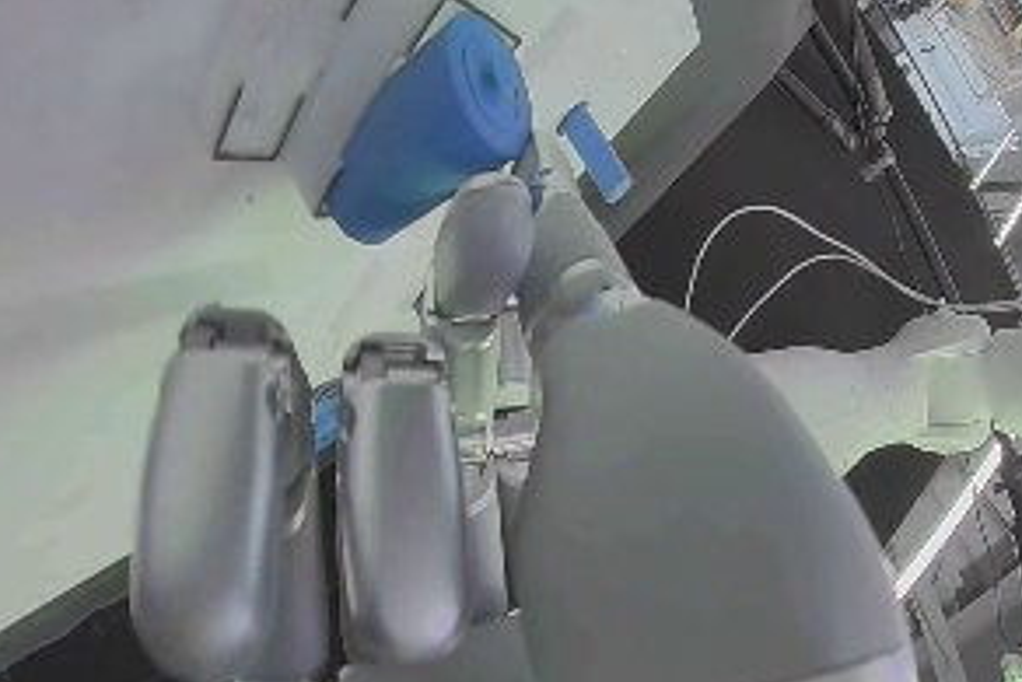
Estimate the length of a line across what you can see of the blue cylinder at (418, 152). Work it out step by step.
True span ≈ 6.0 cm
Edge pixels: (344, 227), (512, 59)
Span in pixels = √((512 − 344)² + (227 − 59)²) = 238 px
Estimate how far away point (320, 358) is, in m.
0.23
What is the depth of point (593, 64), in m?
0.21
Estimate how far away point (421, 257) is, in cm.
23.9
